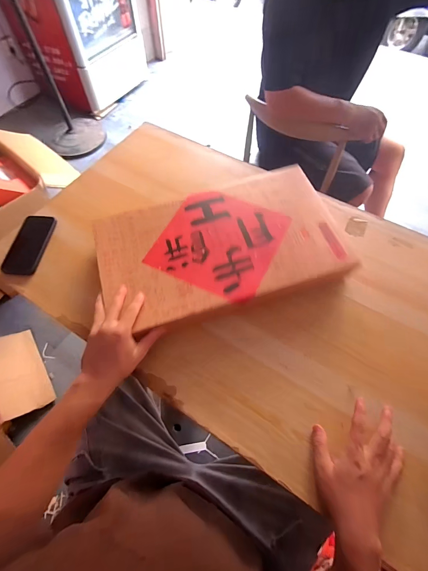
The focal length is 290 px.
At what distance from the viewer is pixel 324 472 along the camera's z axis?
0.416 meters

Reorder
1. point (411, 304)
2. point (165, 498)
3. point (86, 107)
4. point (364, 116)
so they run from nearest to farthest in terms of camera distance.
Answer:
point (165, 498)
point (411, 304)
point (364, 116)
point (86, 107)

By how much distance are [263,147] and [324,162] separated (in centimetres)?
30.6

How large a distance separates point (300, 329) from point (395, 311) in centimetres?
20.3

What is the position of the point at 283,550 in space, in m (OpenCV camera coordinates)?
(0.124, 0.475, 0.518)

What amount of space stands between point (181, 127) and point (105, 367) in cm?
235.5

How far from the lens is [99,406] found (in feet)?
1.506

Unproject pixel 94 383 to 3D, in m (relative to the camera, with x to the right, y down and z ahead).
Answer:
(-0.188, 0.155, 0.456)

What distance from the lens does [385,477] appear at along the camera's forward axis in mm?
408

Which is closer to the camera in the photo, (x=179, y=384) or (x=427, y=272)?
(x=179, y=384)

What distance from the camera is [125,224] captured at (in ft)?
2.024

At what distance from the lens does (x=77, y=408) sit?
1.436 ft

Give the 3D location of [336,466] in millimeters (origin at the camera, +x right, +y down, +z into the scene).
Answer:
(177, 260, 415)

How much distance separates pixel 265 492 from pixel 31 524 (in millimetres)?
406

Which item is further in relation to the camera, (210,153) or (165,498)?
(210,153)

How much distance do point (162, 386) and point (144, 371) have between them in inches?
1.63

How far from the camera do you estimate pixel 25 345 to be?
1269mm

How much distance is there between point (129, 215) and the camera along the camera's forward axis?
0.629m

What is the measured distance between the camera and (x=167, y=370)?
0.521 metres

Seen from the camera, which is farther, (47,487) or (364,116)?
(364,116)

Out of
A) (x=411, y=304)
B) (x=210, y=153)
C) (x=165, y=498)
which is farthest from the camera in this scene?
(x=210, y=153)

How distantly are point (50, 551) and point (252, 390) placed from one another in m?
0.341

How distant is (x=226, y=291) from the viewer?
0.529 meters
